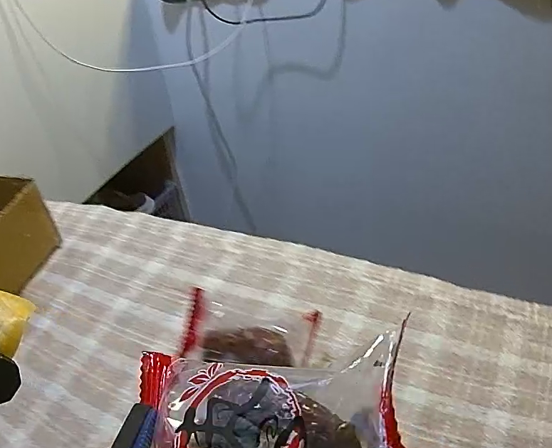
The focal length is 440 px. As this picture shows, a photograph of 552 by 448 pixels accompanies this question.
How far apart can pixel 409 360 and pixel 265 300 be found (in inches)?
3.80

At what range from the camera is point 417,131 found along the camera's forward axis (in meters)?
0.639

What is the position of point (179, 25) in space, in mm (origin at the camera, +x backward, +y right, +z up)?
(-686, -156, 346)

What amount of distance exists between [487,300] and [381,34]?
0.454 m

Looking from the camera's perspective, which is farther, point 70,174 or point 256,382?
point 70,174

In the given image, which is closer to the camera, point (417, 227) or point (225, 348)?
point (225, 348)

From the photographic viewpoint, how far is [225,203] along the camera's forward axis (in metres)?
0.903

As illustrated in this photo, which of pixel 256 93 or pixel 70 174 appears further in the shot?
pixel 256 93

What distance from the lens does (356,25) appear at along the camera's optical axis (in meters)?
0.582

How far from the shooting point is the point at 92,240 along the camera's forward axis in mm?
341

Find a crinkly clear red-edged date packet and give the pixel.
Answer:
[270,439]

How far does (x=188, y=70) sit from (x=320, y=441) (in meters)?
0.752

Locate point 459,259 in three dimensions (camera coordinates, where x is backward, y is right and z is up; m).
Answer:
(-0.732, 0.327, -0.052)

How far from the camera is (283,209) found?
0.847 meters

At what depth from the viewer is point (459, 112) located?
23.18 inches

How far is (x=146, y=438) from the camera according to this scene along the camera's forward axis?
9.3 centimetres

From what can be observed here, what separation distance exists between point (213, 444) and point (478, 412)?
0.540 feet

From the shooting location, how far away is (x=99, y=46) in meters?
0.617
